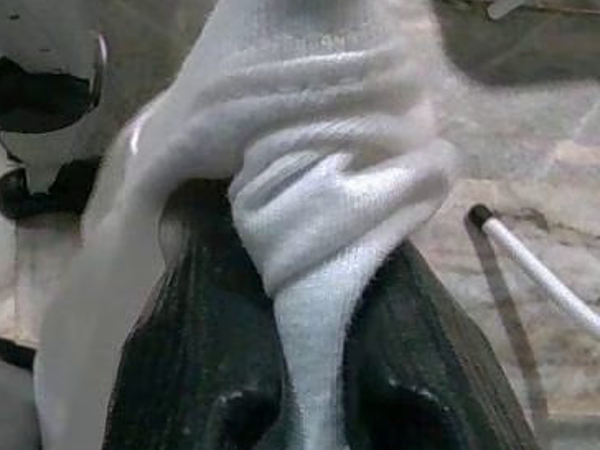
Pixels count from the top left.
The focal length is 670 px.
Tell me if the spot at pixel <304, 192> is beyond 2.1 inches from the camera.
Yes
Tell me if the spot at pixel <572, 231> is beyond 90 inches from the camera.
No
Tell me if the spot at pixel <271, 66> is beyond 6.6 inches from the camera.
No
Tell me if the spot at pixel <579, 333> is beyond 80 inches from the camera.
No
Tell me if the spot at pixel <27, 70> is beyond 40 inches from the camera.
No
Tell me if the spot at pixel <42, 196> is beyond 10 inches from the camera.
Yes
